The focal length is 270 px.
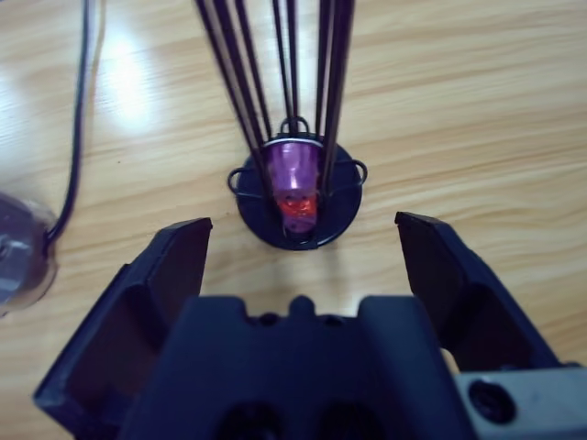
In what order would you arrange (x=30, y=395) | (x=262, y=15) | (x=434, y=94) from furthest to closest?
(x=262, y=15)
(x=434, y=94)
(x=30, y=395)

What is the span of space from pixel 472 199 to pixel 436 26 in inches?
7.99

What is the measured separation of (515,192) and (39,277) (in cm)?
40.7

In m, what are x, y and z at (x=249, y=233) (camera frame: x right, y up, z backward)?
(-0.045, 0.000, -0.235)

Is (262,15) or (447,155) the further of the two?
(262,15)

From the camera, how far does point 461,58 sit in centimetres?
28.0

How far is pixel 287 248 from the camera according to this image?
0.743 feet

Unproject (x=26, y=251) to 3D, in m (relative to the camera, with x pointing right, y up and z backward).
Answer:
(-0.210, -0.014, -0.203)

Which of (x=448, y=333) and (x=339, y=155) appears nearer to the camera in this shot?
(x=448, y=333)

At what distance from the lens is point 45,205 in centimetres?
24.7

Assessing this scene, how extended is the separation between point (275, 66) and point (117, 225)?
0.22 metres

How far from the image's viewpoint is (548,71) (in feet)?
0.90

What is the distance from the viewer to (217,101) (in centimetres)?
27.1

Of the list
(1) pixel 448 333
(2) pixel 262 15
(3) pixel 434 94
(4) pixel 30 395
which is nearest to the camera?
(1) pixel 448 333

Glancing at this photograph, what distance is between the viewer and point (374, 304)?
0.06 metres

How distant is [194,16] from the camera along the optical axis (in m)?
0.30

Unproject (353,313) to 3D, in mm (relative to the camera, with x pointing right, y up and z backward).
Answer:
(41, -63, -216)

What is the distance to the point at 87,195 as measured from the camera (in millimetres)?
248

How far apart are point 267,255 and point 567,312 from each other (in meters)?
0.25

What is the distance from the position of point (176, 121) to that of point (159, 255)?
22.5 centimetres

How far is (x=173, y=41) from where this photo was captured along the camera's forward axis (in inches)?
11.52

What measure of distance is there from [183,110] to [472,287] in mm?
288

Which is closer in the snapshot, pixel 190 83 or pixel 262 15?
pixel 190 83
